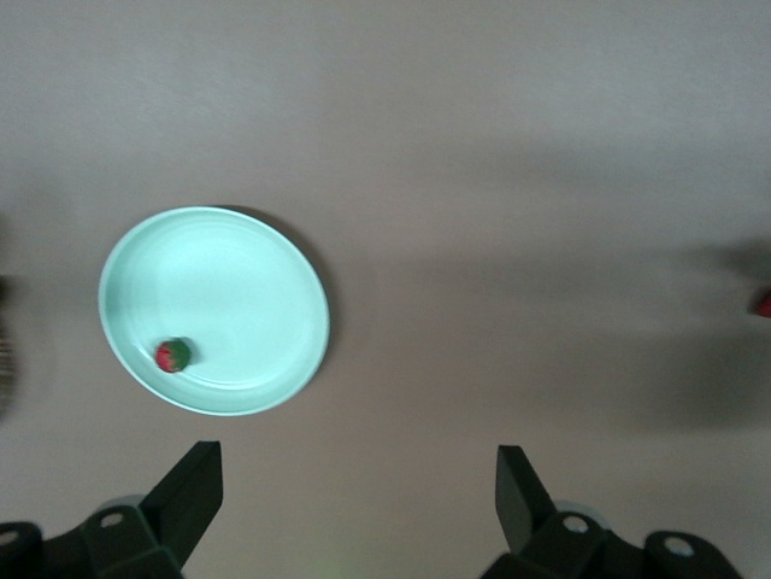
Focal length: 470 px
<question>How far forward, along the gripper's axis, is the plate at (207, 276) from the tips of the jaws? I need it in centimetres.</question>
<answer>26.3 cm.</answer>
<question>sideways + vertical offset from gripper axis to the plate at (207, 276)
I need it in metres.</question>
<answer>Left: 0.154 m / up: 0.056 m.</answer>
